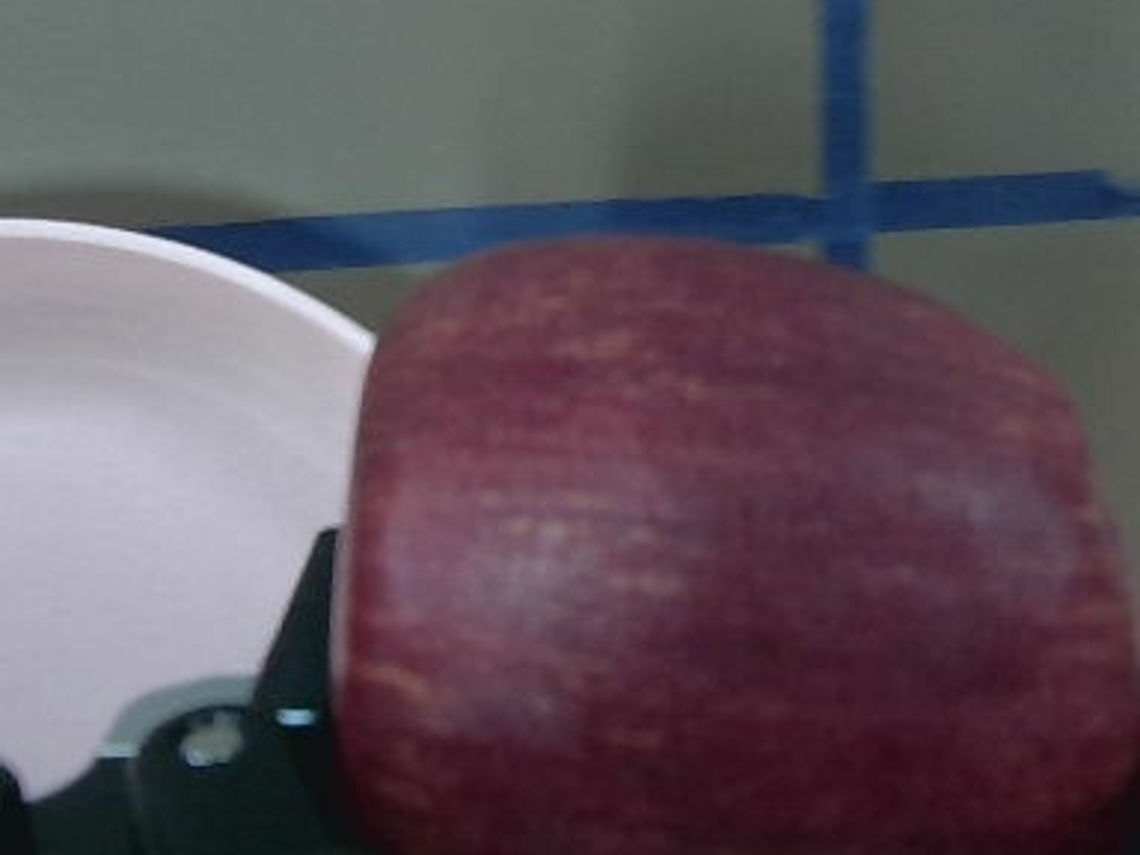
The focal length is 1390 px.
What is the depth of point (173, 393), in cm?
24.5
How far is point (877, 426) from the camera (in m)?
0.117
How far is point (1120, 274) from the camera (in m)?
0.278
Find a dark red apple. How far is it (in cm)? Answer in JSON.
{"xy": [737, 633], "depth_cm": 10.7}
